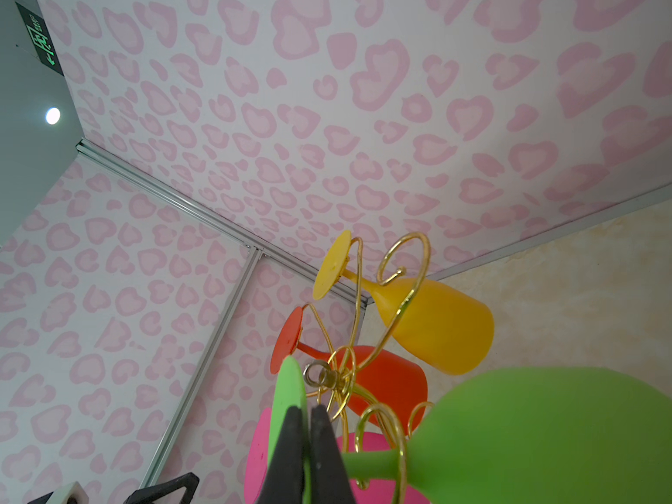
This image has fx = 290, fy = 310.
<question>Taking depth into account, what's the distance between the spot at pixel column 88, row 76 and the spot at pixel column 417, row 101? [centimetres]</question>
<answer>67.3</answer>
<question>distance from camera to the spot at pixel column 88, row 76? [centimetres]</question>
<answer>57.3</answer>
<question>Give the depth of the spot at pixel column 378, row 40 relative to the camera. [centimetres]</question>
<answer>39.0</answer>
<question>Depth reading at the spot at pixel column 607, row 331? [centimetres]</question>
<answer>39.3</answer>
